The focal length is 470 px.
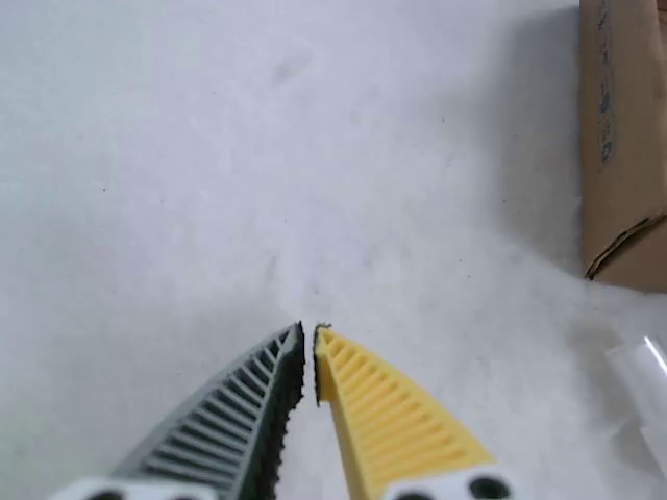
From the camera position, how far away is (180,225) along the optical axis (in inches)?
7.53

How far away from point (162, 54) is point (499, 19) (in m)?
0.171

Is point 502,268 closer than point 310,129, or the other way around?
point 502,268

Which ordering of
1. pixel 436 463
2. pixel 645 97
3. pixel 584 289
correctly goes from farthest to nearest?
pixel 584 289
pixel 645 97
pixel 436 463

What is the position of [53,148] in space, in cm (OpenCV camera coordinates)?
(-12.5, -4.6, 21.0)

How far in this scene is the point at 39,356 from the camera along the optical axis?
0.169m

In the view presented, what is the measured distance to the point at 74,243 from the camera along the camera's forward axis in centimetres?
18.9

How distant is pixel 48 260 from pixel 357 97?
148 millimetres

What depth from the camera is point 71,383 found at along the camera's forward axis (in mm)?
164

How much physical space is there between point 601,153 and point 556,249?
0.127ft

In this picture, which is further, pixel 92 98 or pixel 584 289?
pixel 92 98

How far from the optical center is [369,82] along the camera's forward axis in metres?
0.223

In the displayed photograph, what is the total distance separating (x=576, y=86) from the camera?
0.218m

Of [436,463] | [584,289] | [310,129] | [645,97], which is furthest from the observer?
[310,129]

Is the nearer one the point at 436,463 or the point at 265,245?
the point at 436,463

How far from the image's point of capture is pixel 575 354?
0.165 meters

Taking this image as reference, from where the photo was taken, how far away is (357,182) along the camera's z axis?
0.651 feet

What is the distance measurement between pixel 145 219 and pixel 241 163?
46 mm

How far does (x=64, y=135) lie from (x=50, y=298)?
79 mm

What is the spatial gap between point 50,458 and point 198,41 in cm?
19.5

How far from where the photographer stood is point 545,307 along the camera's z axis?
0.172 metres

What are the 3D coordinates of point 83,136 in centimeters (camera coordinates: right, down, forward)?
(-11.3, -5.1, 21.3)

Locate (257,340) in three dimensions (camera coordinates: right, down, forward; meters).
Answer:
(-0.027, 0.032, 0.169)
